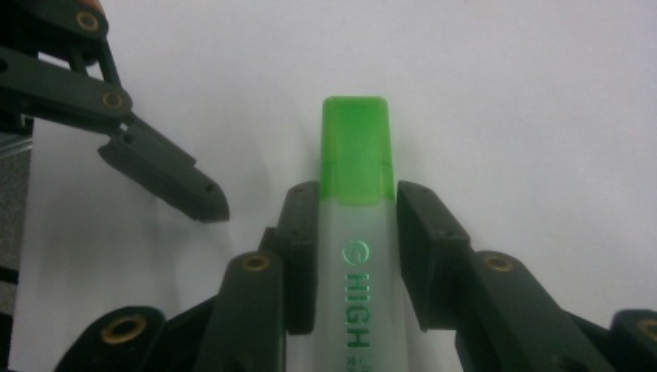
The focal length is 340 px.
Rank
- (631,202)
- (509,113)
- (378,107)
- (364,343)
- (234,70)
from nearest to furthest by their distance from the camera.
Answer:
1. (364,343)
2. (378,107)
3. (631,202)
4. (509,113)
5. (234,70)

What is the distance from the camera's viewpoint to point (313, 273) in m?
0.073

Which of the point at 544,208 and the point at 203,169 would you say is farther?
the point at 203,169

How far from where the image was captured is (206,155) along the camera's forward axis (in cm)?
15.1

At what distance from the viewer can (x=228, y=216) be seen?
0.116 m

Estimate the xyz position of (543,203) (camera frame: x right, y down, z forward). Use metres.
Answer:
(0.081, 0.006, 0.125)

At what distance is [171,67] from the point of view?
0.596ft

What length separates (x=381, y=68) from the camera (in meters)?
0.166

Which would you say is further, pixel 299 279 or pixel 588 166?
pixel 588 166

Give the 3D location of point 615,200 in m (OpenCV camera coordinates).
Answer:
(0.106, 0.005, 0.123)

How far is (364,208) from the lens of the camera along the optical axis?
0.281 feet

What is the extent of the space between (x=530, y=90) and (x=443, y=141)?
0.049 meters

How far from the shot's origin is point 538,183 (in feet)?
0.423

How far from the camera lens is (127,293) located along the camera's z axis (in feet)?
0.411

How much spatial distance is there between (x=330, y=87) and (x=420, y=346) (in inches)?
4.69

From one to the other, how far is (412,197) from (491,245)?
50mm

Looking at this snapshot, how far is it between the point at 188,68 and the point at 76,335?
132 millimetres

